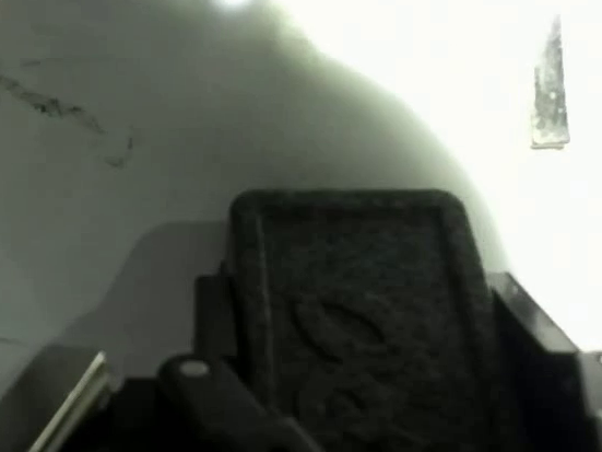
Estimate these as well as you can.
Of pixel <499, 348> and pixel <153, 394>, the more distant from the viewpoint is pixel <499, 348>.
From the viewpoint of this photo, pixel <391, 268> is 0.157 metres away.
The distance separating pixel <311, 354> and pixel <279, 303> is roughly 0.012 metres.
The camera is separated from pixel <311, 354> by 0.143 metres.
The depth of pixel <279, 303> is 0.148 metres.
The range from the camera to pixel <418, 360> is 0.145 metres.
Pixel <305, 335> has a depth from the camera of 0.145 metres.
